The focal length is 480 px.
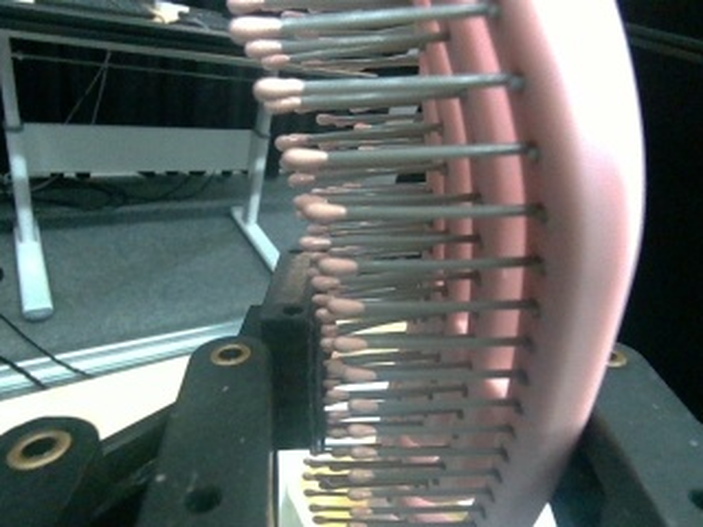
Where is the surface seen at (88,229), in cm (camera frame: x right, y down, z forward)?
(-90.8, -11.8, 163.0)

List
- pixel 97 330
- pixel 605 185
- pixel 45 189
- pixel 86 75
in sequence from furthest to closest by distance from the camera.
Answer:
pixel 45 189, pixel 86 75, pixel 97 330, pixel 605 185

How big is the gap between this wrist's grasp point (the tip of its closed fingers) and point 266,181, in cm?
223.0

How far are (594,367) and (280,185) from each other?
89.81 inches

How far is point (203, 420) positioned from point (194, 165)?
5.648ft

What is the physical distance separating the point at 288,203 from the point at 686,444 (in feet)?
6.988

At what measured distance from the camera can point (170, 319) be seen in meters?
1.375

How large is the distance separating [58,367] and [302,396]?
1.284 metres

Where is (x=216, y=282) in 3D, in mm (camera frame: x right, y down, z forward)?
(-445, 61, 1564)

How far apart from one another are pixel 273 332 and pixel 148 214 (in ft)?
6.200

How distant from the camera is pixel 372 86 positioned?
60 mm

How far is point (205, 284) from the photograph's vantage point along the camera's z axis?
154.3 cm

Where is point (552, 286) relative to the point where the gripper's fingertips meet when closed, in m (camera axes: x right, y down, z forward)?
(0.016, -0.005, -0.057)

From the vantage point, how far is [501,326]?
0.213ft

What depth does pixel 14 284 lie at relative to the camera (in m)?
1.325

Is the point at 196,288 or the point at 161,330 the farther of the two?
the point at 196,288

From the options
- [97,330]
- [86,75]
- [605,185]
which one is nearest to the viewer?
[605,185]

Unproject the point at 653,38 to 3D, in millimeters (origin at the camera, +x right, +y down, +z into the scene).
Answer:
(628, -469, 994)

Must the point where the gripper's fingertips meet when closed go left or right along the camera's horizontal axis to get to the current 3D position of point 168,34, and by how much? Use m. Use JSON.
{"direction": "left", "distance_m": 0.361}

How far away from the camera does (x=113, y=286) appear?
1421 millimetres

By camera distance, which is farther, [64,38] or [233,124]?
[233,124]

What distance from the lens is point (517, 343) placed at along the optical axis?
0.206ft

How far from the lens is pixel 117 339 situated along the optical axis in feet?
4.145

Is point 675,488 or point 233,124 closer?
point 675,488

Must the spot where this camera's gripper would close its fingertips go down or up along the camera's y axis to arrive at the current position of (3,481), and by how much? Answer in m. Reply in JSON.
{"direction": "down", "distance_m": 0.016}

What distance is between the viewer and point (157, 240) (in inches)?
65.89

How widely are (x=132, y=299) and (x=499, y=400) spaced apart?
1490 millimetres
